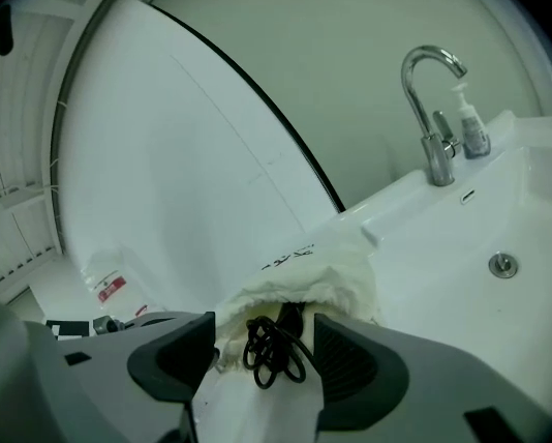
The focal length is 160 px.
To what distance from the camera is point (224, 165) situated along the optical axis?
40.2 centimetres

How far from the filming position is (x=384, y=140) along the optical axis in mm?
421

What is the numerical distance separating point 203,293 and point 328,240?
579mm

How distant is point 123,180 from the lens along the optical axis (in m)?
0.502

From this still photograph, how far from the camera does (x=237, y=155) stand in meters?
0.387

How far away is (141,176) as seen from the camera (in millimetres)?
474

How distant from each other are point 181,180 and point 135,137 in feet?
0.966

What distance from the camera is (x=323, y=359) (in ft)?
0.278

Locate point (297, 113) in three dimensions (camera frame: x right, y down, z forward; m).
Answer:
(0.072, -0.342, 0.450)

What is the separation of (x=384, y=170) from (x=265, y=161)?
376mm

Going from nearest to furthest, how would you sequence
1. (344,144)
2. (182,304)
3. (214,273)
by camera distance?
(344,144) < (214,273) < (182,304)

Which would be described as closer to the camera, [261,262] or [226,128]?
[226,128]

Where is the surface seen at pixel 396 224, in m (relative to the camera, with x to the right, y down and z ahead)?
(0.241, 0.001, 0.276)

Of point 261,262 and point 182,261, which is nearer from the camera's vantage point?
point 261,262

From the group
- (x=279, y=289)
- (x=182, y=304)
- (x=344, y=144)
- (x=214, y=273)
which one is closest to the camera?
(x=279, y=289)

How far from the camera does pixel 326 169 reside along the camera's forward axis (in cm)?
48.2

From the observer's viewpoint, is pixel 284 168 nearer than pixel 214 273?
Yes

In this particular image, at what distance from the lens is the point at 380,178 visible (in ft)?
1.495

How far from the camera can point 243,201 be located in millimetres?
426

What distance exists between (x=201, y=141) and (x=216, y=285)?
1.695 feet

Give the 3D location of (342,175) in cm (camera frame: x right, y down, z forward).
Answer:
(21.2, -14.7, 47.8)

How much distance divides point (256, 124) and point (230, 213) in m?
0.251

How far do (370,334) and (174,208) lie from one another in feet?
1.965
